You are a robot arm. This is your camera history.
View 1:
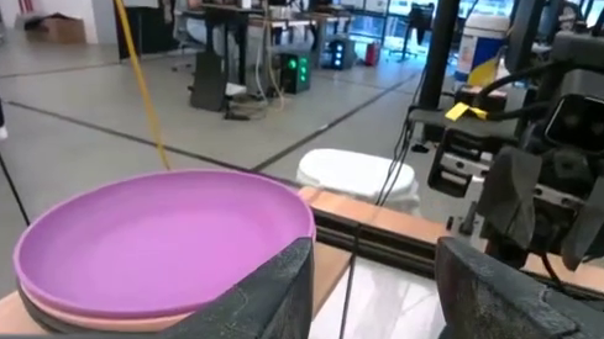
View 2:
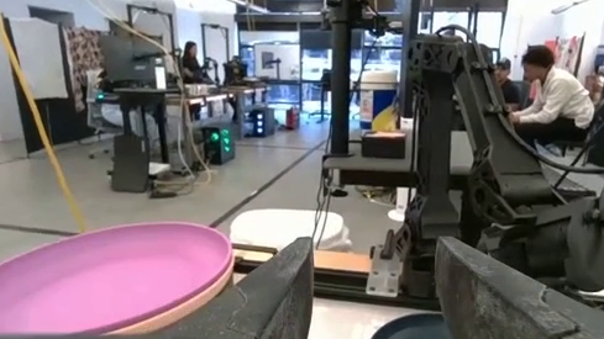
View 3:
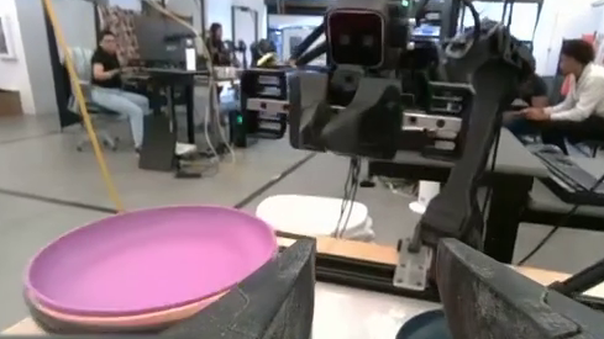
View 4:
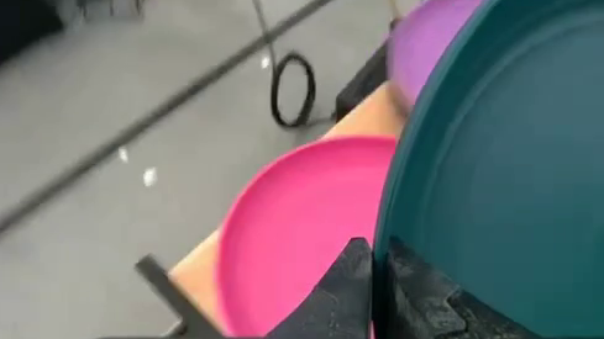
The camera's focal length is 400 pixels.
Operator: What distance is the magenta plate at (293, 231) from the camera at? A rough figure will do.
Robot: 30 centimetres
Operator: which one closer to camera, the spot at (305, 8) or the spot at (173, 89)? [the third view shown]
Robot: the spot at (173, 89)
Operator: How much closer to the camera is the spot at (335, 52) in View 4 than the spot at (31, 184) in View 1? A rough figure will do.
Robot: 50 centimetres
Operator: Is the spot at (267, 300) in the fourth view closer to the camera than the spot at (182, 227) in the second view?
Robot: yes
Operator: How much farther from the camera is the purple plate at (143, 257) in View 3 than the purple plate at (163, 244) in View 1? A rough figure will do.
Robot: 7 centimetres
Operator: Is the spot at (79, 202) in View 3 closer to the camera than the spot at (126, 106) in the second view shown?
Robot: yes
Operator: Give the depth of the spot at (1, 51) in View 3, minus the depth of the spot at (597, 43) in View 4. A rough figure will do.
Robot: 519 centimetres
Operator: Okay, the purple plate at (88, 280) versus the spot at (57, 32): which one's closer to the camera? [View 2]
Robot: the purple plate at (88, 280)
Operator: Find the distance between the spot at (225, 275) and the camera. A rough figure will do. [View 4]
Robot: 28 centimetres
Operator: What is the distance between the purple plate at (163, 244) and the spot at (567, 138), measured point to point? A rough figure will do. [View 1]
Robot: 31 centimetres
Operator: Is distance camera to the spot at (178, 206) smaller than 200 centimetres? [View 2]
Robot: no
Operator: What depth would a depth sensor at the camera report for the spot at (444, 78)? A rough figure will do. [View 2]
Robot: 55 centimetres
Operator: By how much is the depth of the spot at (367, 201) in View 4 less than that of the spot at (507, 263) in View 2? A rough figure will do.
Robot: 7 centimetres
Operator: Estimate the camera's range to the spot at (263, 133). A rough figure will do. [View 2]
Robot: 565 centimetres
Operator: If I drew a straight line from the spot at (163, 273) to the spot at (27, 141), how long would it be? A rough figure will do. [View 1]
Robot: 313 centimetres
